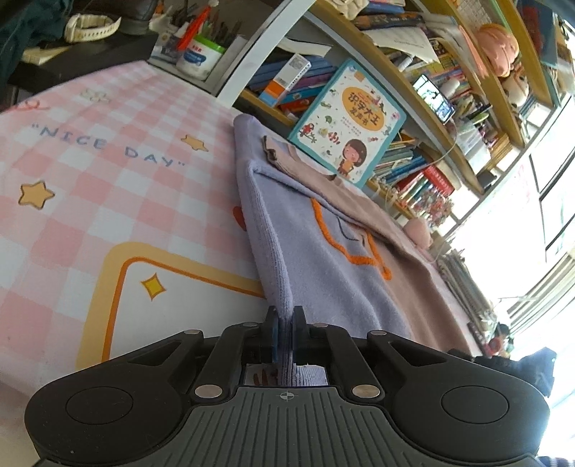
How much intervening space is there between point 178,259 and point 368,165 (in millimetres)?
644

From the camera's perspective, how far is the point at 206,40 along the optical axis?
46.4cm

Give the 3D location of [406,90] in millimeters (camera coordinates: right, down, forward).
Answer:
(324, -432, 594)

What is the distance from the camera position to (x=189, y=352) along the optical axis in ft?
0.254

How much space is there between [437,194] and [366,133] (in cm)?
44.6

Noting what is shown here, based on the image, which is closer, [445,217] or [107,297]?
[107,297]

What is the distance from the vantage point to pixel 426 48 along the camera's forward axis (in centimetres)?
46.6

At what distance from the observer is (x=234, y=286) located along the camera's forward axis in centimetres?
17.5

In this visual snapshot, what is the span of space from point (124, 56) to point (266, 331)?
0.489 metres

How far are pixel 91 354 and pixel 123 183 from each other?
0.420 ft

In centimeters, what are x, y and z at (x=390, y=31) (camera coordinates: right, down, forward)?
(24.9, -53.1, 46.4)

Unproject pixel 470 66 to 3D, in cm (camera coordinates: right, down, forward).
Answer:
(54.4, -54.2, 52.2)

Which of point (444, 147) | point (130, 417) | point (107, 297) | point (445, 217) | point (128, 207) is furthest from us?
point (445, 217)

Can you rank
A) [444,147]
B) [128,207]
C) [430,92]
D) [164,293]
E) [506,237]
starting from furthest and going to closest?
[506,237] > [444,147] > [430,92] > [128,207] > [164,293]

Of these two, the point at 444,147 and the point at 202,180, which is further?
the point at 444,147

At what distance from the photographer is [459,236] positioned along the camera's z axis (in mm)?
993

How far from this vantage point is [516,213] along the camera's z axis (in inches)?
55.45

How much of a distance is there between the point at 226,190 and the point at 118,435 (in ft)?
0.785

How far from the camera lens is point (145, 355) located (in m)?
0.072

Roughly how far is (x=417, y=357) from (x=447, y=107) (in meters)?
0.829

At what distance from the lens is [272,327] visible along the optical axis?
0.340 feet

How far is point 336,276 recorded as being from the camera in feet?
0.768

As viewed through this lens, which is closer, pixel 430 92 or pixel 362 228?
pixel 362 228
